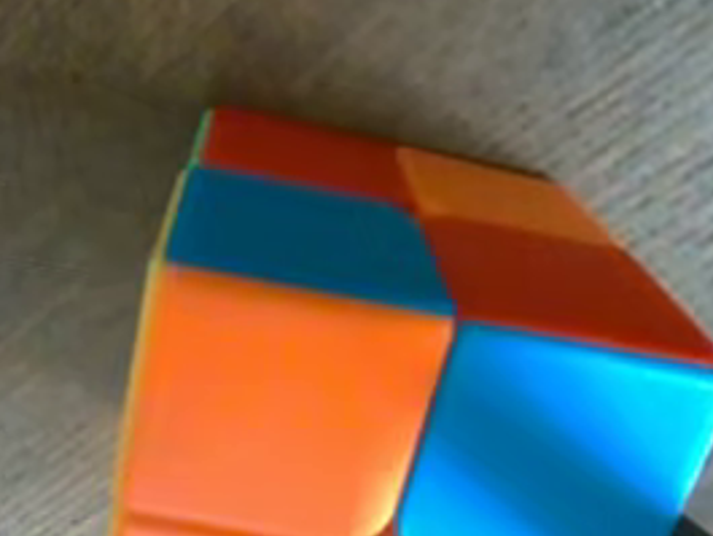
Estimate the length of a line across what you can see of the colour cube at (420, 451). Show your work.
Actual span ≈ 4.8 cm
Endpoints: (131, 401), (685, 498)
Apparent span = √((685 − 131)² + (498 − 401)²) = 562 px
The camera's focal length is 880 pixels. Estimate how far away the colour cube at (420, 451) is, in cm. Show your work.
Depth = focal length × actual span ÷ apparent span = 880 × 4.8 ÷ 562 = 7.5 cm
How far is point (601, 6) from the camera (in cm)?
11.0
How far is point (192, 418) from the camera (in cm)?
7.2
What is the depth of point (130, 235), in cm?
12.2
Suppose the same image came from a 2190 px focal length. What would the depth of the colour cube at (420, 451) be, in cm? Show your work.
Depth = focal length × actual span ÷ apparent span = 2190 × 4.8 ÷ 562 = 18.7 cm
